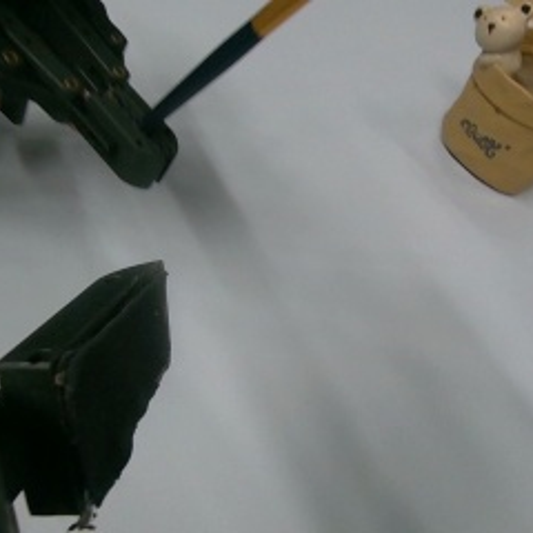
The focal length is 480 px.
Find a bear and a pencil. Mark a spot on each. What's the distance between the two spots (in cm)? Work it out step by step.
Bear: pixel (509, 27), depth ≈ 26.3 cm
Pencil: pixel (234, 52), depth ≈ 16.2 cm
Gap in the image plane ≈ 14.6 cm
Depth gap = 26.3 − 16.2 = 10.1 cm
Distance = √(gap in the image plane² + depth gap²) = √(14.6² + 10.1²) = 17.8 cm
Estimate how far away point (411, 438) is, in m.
0.24
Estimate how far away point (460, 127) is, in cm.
32.0
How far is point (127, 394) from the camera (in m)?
0.08
